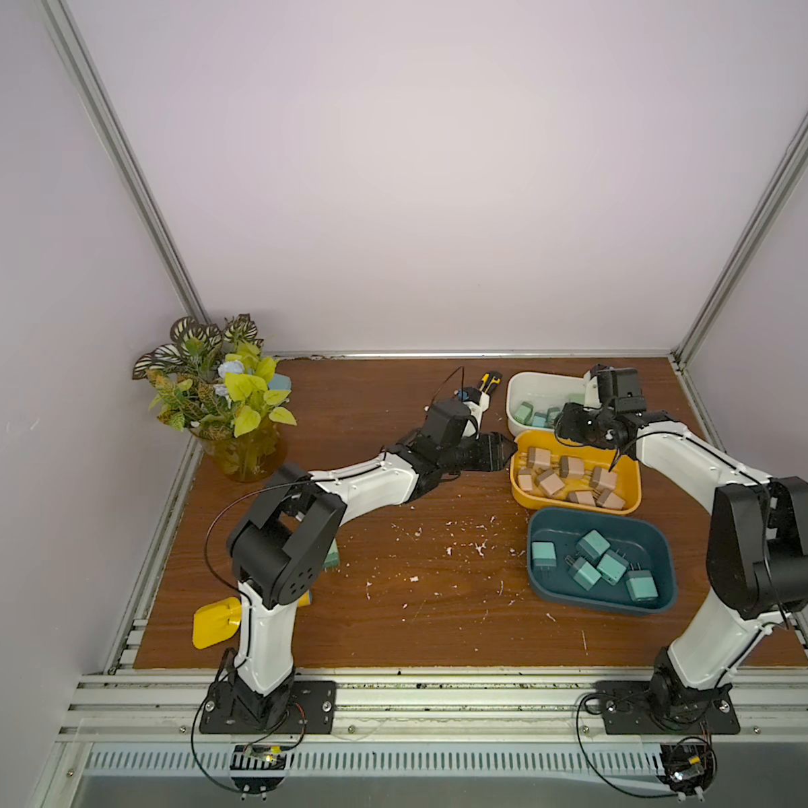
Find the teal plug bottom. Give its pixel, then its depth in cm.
(586, 575), 83.7 cm
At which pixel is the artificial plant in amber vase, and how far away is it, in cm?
(226, 394), 82.1 cm
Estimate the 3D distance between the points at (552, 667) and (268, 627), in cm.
47.8
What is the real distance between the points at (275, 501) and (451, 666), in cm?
45.9
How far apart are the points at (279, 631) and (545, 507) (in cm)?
52.3
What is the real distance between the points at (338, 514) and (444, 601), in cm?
43.1
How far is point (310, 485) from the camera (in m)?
0.554
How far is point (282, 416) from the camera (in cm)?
83.1
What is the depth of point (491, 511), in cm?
97.3
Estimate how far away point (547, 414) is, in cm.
107.7
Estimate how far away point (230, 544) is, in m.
0.532
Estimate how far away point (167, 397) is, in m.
0.849
